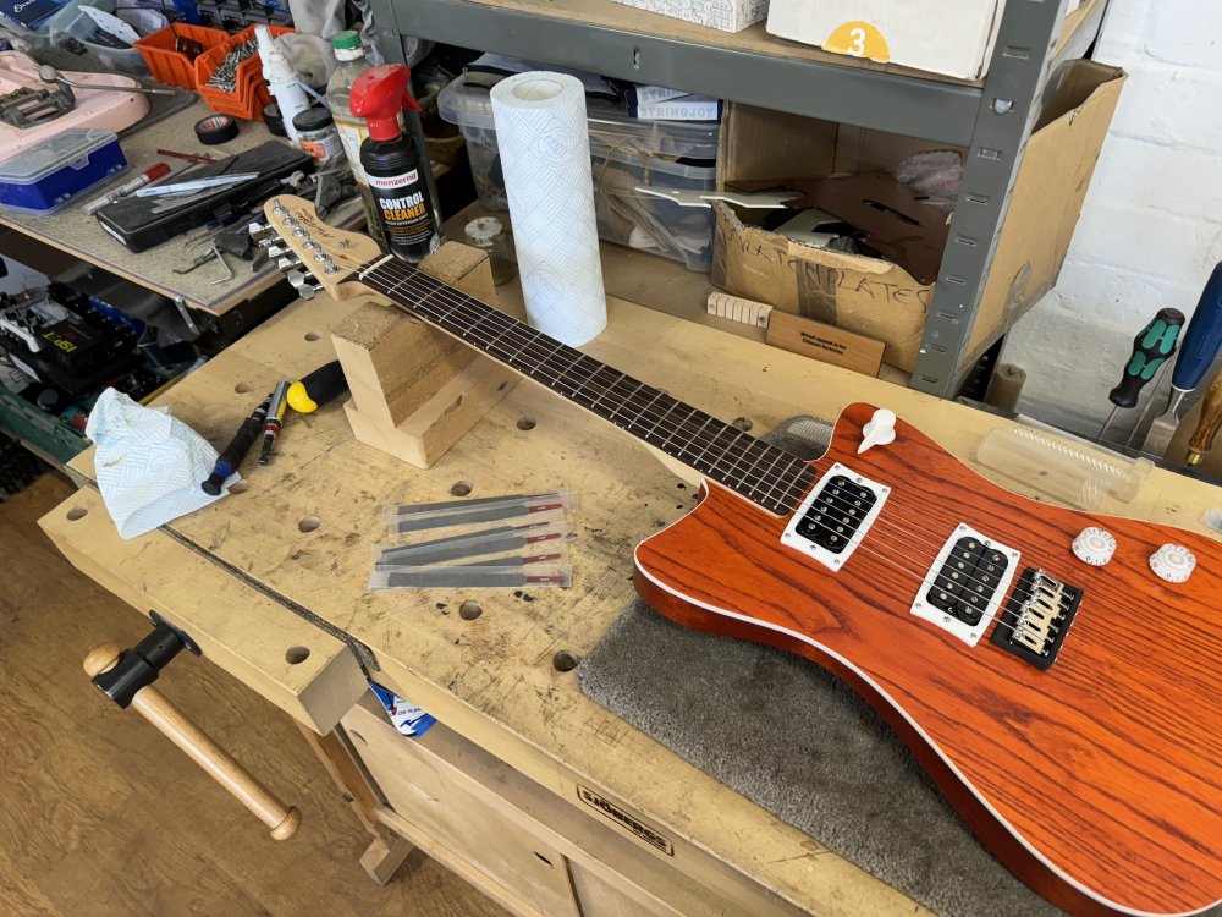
depth reading for the plastic storage bin at column 614, row 173 ... 102 centimeters.
est. distance the wooden support block at column 419, row 369 to the cardboard box at column 878, row 278 ... 38 centimeters.
the cardboard box at column 878, row 278 z-depth ... 87 centimeters.
Distance (the spot at pixel column 218, row 582, the toolbox at column 203, row 204) ... 44 centimeters.
depth to the toolbox at column 203, row 204 ... 105 centimeters.
the plastic storage bin at column 614, row 173 distance from the paper towel roll at column 552, row 201 ... 17 centimeters.
lens-to-wooden support block at column 419, row 369 distance ... 86 centimeters.
